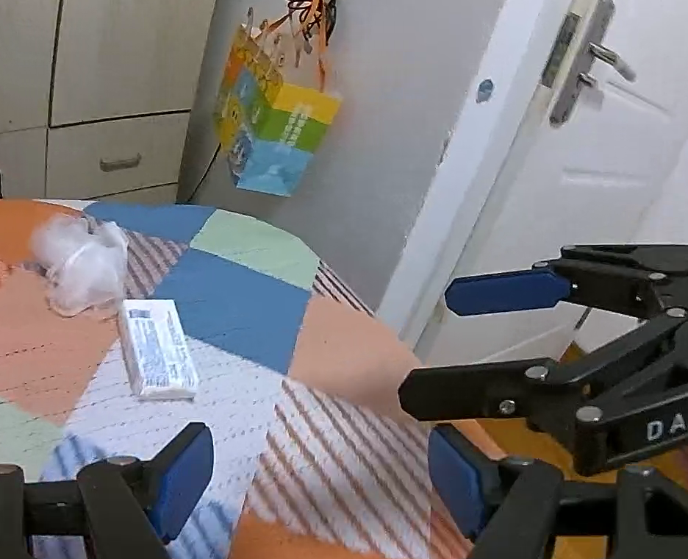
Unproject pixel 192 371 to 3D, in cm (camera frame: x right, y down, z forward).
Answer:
(-10.1, 6.0, 35.3)

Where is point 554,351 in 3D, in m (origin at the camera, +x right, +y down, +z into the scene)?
(0.654, 0.217, 1.606)

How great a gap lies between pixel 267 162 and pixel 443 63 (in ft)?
1.041

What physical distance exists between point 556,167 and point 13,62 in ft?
3.253

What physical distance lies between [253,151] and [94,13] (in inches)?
17.62

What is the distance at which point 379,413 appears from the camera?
41.0 centimetres

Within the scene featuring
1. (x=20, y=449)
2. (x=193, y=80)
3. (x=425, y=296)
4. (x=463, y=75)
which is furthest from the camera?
(x=193, y=80)

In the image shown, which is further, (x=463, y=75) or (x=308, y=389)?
(x=463, y=75)

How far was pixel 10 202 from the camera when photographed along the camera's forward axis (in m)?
0.483

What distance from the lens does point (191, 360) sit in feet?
1.187

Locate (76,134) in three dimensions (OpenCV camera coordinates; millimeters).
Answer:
(-546, -305, 1012)

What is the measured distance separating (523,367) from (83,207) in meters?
0.490

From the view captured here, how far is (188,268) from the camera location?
1.565 feet

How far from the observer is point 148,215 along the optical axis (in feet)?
1.768

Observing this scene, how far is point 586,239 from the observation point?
1.195 m

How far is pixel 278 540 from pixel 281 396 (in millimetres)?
117

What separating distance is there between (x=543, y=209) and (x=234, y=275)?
0.675 m

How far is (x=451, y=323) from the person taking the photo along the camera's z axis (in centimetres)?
101.3

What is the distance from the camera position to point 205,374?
380mm

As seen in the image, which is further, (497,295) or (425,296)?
(425,296)

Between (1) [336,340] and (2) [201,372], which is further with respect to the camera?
(1) [336,340]

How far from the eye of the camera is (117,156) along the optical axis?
3.676 feet

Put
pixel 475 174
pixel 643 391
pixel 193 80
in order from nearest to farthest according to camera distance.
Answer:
pixel 643 391 < pixel 475 174 < pixel 193 80
